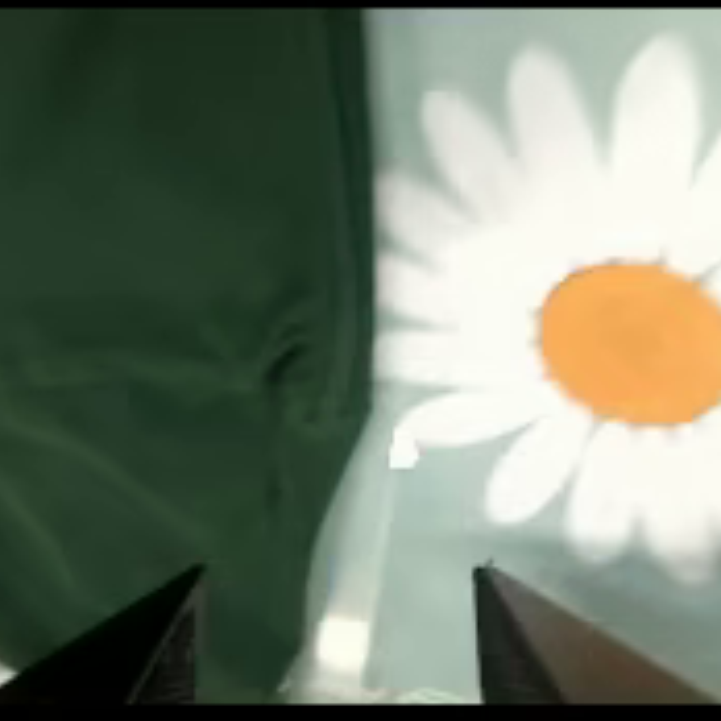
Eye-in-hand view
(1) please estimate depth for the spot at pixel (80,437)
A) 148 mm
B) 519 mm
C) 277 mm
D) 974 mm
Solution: C)
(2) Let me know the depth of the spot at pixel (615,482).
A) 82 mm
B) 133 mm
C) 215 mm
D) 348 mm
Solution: C)
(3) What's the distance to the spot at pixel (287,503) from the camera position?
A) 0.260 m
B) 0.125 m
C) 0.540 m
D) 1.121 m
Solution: A)
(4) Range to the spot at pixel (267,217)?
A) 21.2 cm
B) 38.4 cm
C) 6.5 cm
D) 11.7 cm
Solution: A)
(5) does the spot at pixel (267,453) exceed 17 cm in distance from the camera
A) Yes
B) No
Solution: A)
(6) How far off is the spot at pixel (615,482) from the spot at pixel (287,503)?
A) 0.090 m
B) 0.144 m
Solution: A)
